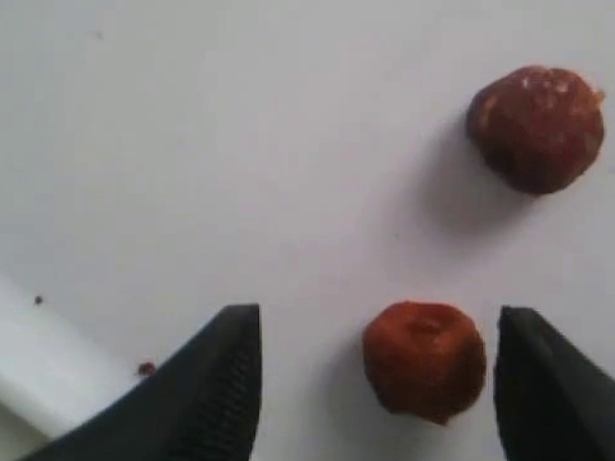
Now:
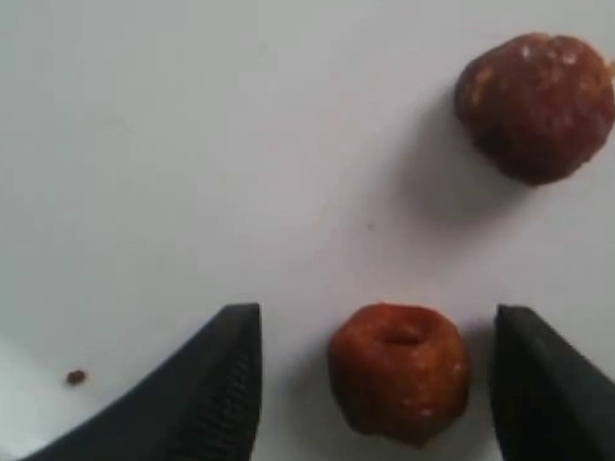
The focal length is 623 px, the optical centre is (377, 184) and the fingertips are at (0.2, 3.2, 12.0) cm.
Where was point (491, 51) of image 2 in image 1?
[497, 81]
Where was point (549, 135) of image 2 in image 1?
[546, 152]
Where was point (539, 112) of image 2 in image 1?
[537, 132]
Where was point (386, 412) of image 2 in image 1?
[413, 392]
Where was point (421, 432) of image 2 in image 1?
[443, 410]
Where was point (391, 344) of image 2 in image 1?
[416, 334]
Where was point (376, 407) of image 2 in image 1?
[404, 388]
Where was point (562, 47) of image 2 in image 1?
[556, 78]
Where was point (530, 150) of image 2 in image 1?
[531, 165]
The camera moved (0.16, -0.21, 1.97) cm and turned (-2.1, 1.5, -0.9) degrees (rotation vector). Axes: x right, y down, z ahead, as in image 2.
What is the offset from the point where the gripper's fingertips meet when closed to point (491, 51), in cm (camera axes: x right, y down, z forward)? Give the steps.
Same point in image 1: (497, 81)
Lens distortion: small
Corrected for the turn = (497, 81) rotated by (2.1, -1.5, 0.9) degrees = (483, 60)
Disparity in y = 60 − 51 = 9 px, too small to triangulate
Estimated depth ≈ 11.7 cm
Right of the camera = (x − centre x) × depth ÷ focal length = (491 − 377) × 11.7 ÷ 623 = 2.1 cm
Down from the camera = (y − centre y) × depth ÷ focal length = (51 − 184) × 11.7 ÷ 623 = -2.5 cm
Offset = (right, down, depth) − fingertips = (2.1, -2.5, 11.7) − (0.2, 3.2, 12.0) = (1.9, -5.7, -0.3) cm
Would closing now pinch that exact spot? no
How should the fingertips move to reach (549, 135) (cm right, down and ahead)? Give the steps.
Same point in image 1: (546, 152)
Lens distortion: small
Corrected for the turn = (546, 152) rotated by (2.1, -1.5, 0.9) degrees = (530, 132)
Disparity in x = 530 − 549 = -19 px
Pixels from centre = 530 − 377 = 153 px
Depth = (focal length × move right − pixels from centre × move ahead) ÷ disparity = (623 × 0.16 − 153 × 1.97) ÷ (-19) = (99.68 − 301.41) ÷ (-19) = -201.73 ÷ (-19) = 10.6 cm
Right of the camera = (x − centre x) × depth ÷ focal length = (549 − 377) × 10.6 ÷ 623 = 2.9 cm
Down from the camera = (y − centre y) × depth ÷ focal length = (135 − 184) × 10.6 ÷ 623 = -0.8 cm
Offset = (right, down, depth) − fingertips = (2.9, -0.8, 10.6) − (0.2, 3.2, 12.0) = (2.7, -4.0, -1.4) cm
Would closing now pinch that exact spot? no
